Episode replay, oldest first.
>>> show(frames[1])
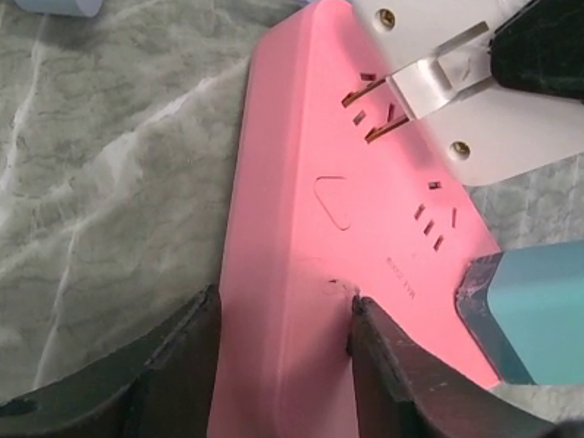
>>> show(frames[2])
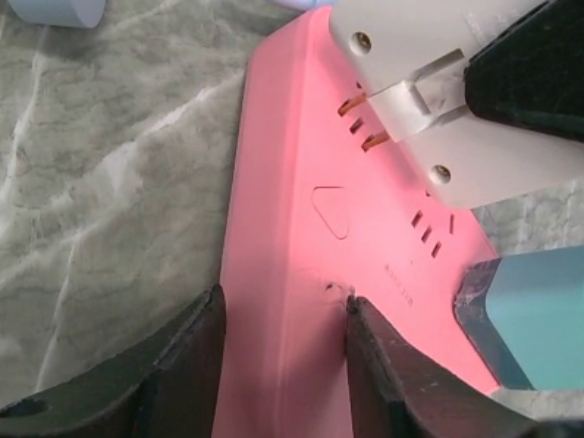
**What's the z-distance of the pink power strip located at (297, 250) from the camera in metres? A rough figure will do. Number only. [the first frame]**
0.14

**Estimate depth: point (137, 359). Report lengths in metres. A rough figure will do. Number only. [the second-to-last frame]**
0.10

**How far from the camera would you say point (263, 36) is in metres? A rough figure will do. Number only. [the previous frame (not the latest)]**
0.19

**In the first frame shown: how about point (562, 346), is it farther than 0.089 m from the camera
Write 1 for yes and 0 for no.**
1

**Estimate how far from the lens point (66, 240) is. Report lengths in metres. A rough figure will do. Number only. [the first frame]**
0.16

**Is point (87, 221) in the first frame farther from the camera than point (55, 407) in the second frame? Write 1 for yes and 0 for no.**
1

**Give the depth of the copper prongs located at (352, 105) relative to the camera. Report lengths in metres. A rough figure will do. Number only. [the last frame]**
0.17

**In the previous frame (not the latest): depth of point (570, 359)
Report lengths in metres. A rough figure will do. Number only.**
0.17

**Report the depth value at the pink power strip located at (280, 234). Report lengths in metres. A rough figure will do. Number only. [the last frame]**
0.15

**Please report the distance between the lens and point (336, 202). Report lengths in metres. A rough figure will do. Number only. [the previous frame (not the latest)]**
0.16

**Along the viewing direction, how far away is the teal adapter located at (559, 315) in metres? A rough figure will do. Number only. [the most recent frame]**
0.16

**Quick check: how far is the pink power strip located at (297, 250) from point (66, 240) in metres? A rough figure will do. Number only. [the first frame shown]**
0.06

